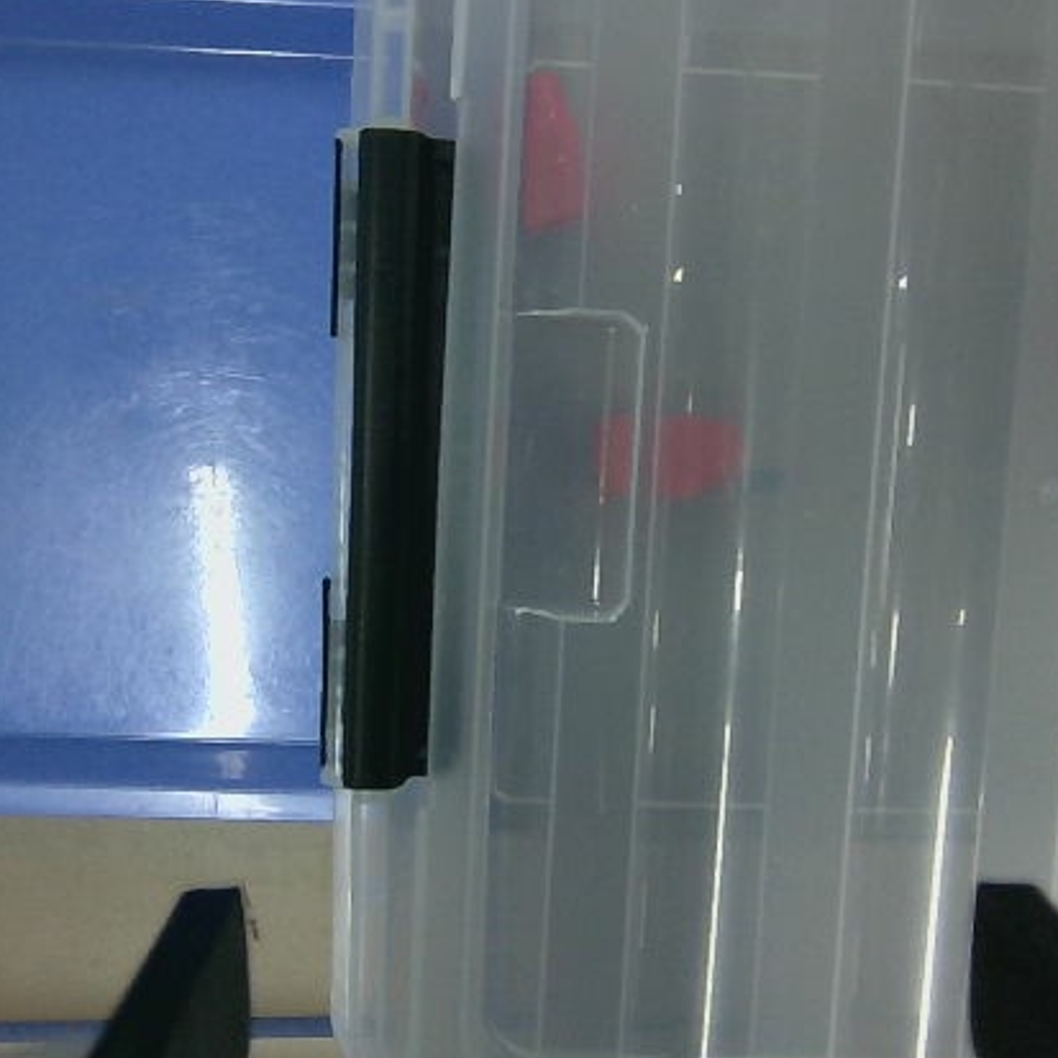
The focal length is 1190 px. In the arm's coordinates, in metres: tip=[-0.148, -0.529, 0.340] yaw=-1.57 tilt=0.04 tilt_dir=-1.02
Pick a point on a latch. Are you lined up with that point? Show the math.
Latch: pixel (388, 454)
Where the gripper would land: (529, 539)
Error right in the picture ≈ -0.044 m
Error up in the picture ≈ 0.048 m
Picture right, in the arm's axes = (cos(yaw), sin(yaw)) = (cos(-1.57), sin(-1.57)) = (0.001, -1.000)
Picture up, in the arm's axes = (-sin(yaw), cos(yaw)) = (1.000, 0.001)
Move = error right × picture right + error up × picture up = -0.044 × (0.001, -1.000) + 0.048 × (1.000, 0.001) = (0.048, 0.044) m
New position = tip + move = (-0.148, -0.529) + (0.048, 0.044) = (-0.100, -0.485) m
Distance to move = √(0.048² + 0.044²) = 0.065 m
Lined up (within 0.02 m)? 0.065 ≥ 0.02, so no
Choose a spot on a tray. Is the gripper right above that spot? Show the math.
Tray: pixel (83, 390)
Where the gripper would land: (529, 539)
Error right in the picture ≈ -0.182 m
Error up in the picture ≈ 0.063 m
Picture right, in the arm's axes = (cos(yaw), sin(yaw)) = (cos(-1.57), sin(-1.57)) = (0.001, -1.000)
Picture up, in the arm's axes = (-sin(yaw), cos(yaw)) = (1.000, 0.001)
Move = error right × picture right + error up × picture up = -0.182 × (0.001, -1.000) + 0.063 × (1.000, 0.001) = (0.063, 0.182) m
New position = tip + move = (-0.148, -0.529) + (0.063, 0.182) = (-0.085, -0.347) m
Distance to move = √(0.063² + 0.182²) = 0.193 m
Lined up (within 0.02 m)? 0.193 ≥ 0.02, so no
